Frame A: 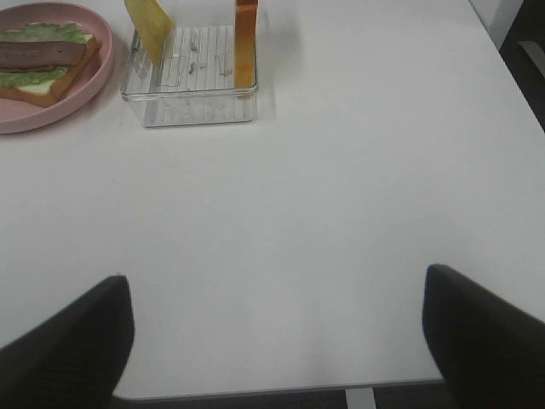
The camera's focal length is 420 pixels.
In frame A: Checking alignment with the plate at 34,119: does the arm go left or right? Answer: Left.
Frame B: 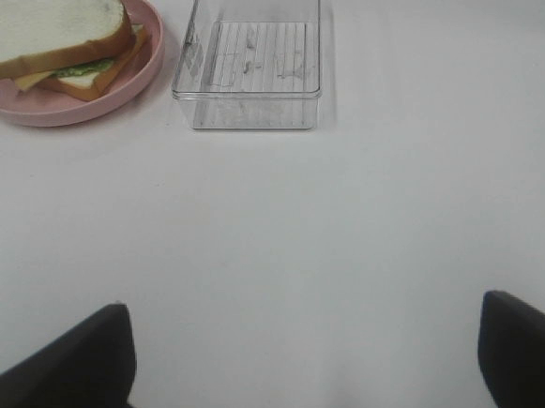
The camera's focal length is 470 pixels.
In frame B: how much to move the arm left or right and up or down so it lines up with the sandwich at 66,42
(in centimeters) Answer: 21.0cm left, then 5.9cm up.
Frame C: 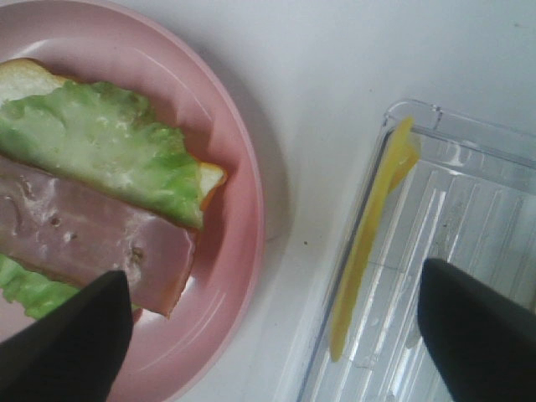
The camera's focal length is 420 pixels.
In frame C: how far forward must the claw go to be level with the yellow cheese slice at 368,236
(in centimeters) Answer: 3.8cm.
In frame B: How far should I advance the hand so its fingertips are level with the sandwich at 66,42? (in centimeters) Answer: 37.3cm.
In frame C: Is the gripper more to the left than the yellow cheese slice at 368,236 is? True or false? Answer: True.
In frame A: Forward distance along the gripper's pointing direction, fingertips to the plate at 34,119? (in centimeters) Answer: 32.5cm.
